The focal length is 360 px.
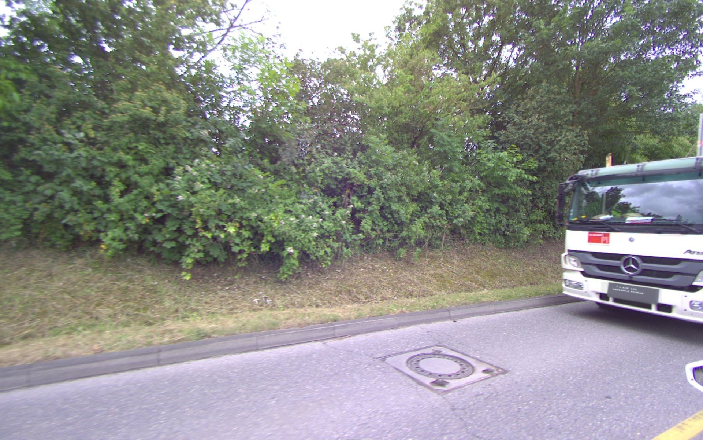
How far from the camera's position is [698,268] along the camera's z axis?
5.00m

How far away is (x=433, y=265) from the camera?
8313mm

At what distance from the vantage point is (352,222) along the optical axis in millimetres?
8344

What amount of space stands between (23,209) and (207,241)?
253cm

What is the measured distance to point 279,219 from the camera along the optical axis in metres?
6.43

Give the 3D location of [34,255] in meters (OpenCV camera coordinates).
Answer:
(-4.78, 0.47, 5.40)

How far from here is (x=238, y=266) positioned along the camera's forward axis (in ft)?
21.4

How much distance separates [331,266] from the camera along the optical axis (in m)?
7.25

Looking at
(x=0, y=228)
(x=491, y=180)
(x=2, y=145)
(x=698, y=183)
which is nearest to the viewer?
(x=0, y=228)

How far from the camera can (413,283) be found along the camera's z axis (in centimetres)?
741

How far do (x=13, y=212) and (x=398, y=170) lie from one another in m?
6.96

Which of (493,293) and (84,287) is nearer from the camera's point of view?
(84,287)

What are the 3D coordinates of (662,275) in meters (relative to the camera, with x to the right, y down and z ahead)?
(4.32, 0.71, 5.05)

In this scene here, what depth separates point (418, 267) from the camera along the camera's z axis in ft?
26.4

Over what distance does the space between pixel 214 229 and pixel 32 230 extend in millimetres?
2688

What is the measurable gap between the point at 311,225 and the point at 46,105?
496 cm

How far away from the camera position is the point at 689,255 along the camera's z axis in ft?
16.6

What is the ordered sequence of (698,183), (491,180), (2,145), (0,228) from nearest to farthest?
1. (0,228)
2. (2,145)
3. (698,183)
4. (491,180)

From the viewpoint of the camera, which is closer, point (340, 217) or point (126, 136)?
point (126, 136)

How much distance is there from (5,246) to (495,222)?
403 inches

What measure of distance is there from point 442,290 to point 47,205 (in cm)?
687

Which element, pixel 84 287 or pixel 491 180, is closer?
pixel 84 287

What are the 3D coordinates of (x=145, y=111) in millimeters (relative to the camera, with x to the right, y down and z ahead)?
(-3140, -1606, 5413)
